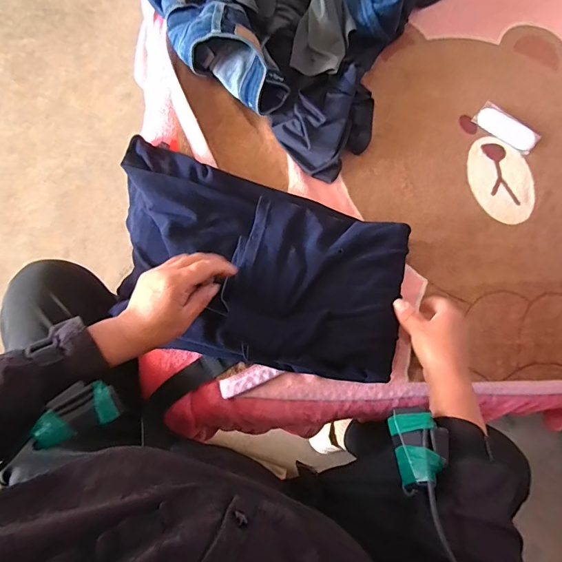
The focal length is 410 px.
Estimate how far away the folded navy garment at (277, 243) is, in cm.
50.8
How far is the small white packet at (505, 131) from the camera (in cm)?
63.7
